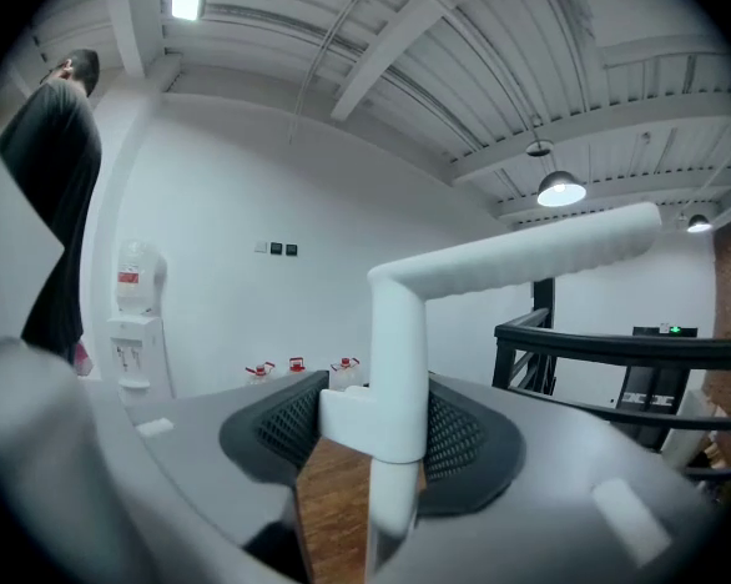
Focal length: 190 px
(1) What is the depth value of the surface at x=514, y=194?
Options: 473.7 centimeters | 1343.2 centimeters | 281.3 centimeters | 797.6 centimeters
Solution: 281.3 centimeters
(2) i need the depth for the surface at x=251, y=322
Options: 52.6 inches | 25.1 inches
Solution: 52.6 inches
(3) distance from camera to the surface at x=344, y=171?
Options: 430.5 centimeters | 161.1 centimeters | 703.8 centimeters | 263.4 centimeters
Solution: 161.1 centimeters
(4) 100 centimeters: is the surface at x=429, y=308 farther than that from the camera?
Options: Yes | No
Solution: Yes
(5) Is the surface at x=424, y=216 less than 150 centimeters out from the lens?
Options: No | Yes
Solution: No
